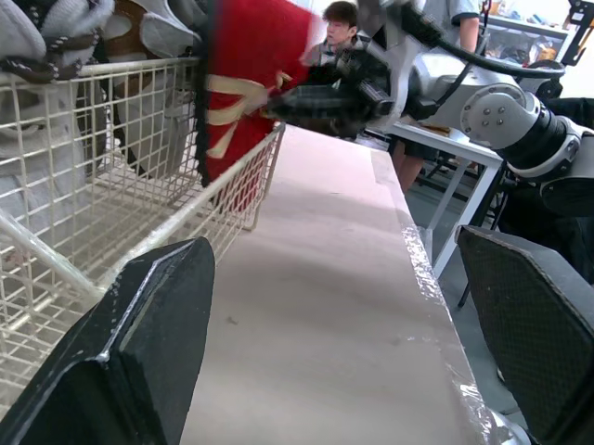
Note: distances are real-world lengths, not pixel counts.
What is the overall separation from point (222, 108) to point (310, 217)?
8.40 inches

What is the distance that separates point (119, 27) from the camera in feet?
0.72

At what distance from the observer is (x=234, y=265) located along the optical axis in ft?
0.97

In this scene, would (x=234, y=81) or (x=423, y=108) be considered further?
(x=423, y=108)

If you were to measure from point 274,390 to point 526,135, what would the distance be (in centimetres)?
29.0

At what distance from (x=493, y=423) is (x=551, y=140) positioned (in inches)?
9.23

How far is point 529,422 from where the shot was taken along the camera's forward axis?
0.07 metres

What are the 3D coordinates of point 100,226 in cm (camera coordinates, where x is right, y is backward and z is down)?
(-15.7, -28.5, 0.6)

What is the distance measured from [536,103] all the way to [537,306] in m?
0.31

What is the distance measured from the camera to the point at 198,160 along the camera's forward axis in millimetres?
243

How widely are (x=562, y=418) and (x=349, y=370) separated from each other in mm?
181

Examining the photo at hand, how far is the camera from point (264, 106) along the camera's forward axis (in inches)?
9.83

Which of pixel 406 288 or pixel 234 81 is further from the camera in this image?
pixel 406 288

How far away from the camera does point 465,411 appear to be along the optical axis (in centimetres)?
22.6

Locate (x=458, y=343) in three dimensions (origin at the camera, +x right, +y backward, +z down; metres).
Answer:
(0.122, -0.284, 0.097)

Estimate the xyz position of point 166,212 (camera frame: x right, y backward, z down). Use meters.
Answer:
(-0.120, -0.328, -0.006)

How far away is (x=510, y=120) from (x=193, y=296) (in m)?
0.32

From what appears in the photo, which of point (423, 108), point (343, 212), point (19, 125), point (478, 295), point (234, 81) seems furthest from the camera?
point (343, 212)

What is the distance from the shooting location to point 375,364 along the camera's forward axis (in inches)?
9.53

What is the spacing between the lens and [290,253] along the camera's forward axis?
33.6 centimetres

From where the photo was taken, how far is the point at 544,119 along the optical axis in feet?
1.01

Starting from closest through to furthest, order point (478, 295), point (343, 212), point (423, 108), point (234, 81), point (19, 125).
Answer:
point (478, 295) → point (19, 125) → point (234, 81) → point (423, 108) → point (343, 212)
